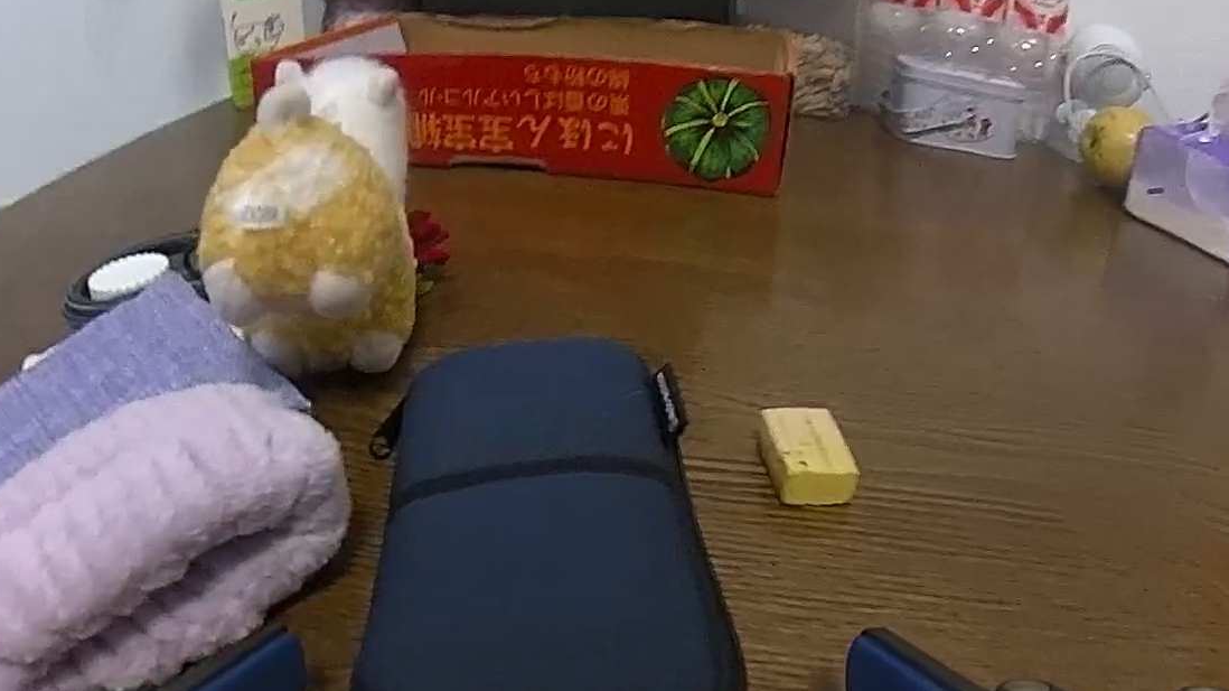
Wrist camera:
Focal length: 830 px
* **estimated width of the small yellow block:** 2.5 cm
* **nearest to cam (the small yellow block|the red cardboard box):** the small yellow block
